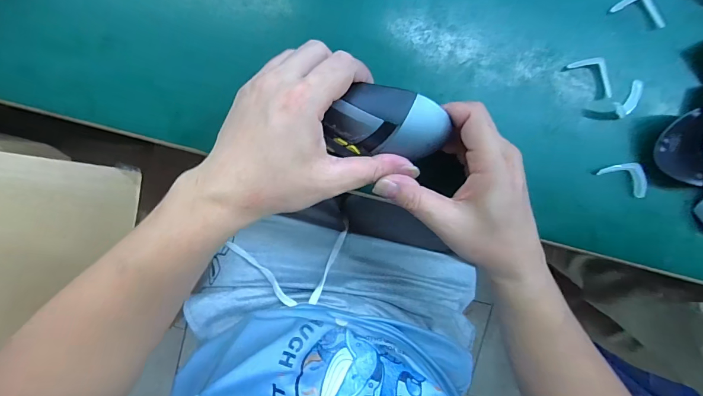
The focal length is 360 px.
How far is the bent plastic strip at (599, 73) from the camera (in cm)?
31.5
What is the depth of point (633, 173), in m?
0.32
